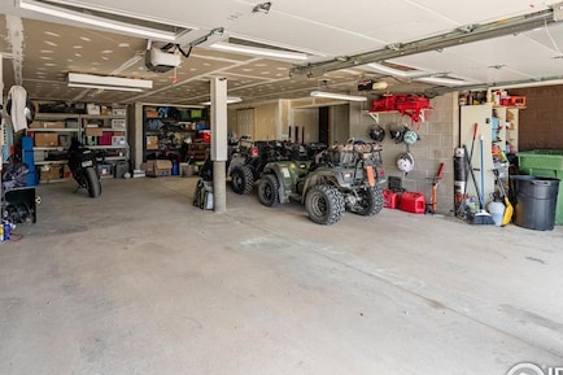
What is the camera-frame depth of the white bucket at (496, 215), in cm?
487.5
